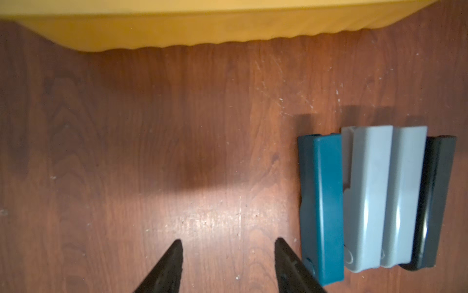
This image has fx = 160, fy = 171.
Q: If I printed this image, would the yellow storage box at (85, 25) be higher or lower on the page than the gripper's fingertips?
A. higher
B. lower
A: A
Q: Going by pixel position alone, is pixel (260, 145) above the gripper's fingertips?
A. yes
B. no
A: A
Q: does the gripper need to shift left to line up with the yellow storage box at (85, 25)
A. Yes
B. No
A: A
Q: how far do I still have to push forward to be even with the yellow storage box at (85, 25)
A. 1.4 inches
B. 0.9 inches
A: A
